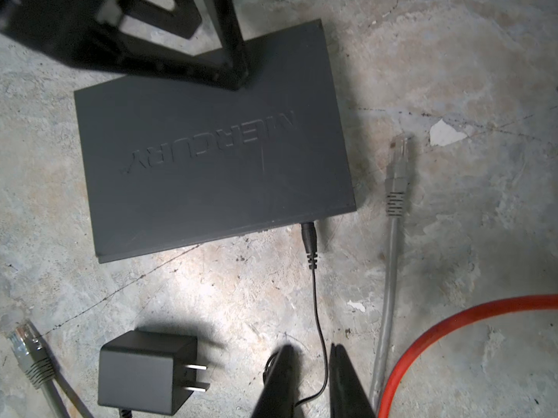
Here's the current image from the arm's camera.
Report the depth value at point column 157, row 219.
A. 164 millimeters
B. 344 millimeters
A

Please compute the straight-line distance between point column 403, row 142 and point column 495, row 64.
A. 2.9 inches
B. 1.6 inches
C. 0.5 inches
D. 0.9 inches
A

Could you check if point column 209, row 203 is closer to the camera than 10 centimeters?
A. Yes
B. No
B

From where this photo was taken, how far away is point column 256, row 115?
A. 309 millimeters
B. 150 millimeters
B

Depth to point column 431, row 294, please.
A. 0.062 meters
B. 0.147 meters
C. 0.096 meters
B

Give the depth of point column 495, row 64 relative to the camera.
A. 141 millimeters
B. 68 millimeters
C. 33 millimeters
A

